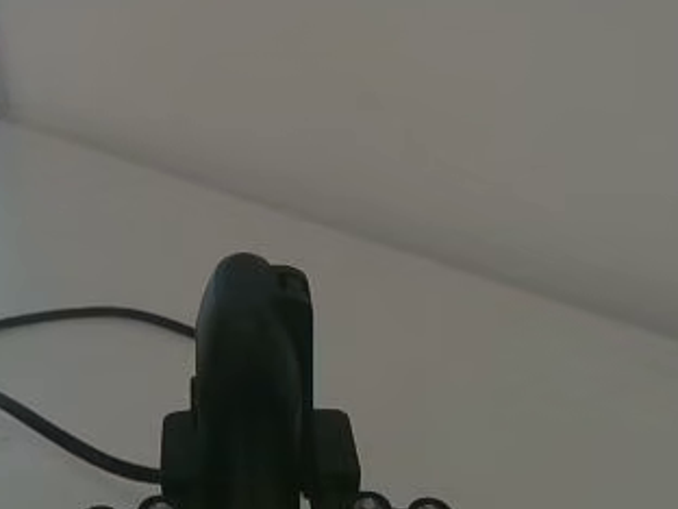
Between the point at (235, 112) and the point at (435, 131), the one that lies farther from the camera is the point at (235, 112).
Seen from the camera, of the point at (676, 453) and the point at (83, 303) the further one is the point at (83, 303).
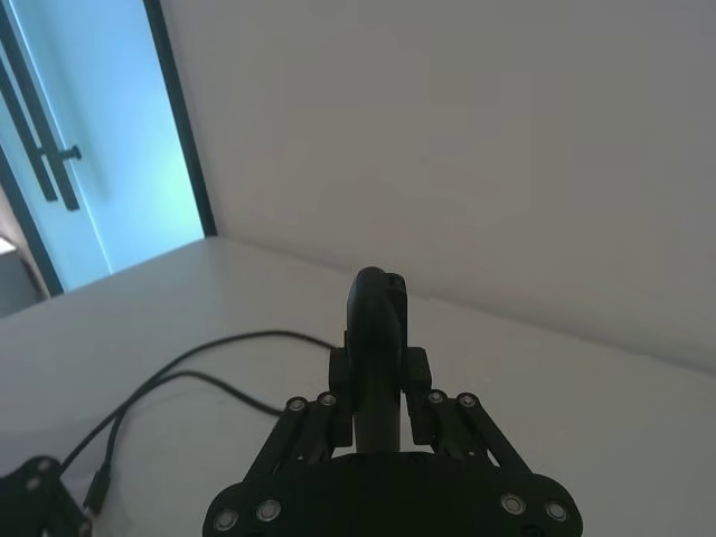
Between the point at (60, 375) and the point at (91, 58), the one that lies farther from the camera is the point at (91, 58).
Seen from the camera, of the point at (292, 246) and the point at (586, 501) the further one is the point at (292, 246).
